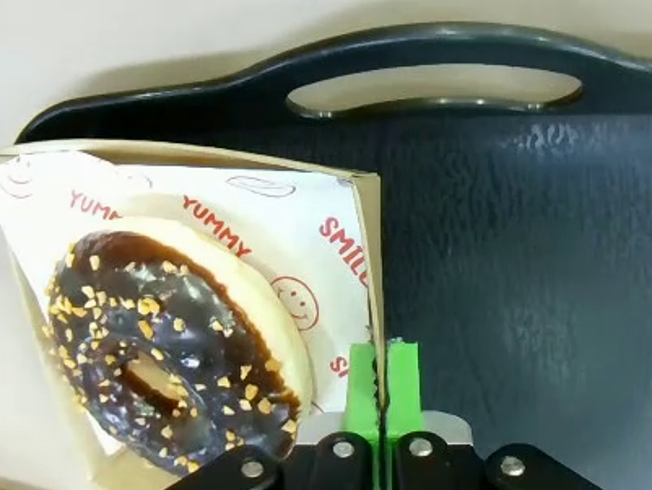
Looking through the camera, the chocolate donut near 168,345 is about 148 mm away.
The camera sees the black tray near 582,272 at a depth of 187 mm.
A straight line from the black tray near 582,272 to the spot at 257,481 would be 139 mm long.
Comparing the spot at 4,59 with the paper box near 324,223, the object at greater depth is the spot at 4,59.
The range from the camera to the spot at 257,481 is 95 mm.
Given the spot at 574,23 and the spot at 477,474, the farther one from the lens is the spot at 574,23.
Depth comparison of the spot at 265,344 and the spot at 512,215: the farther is the spot at 512,215.
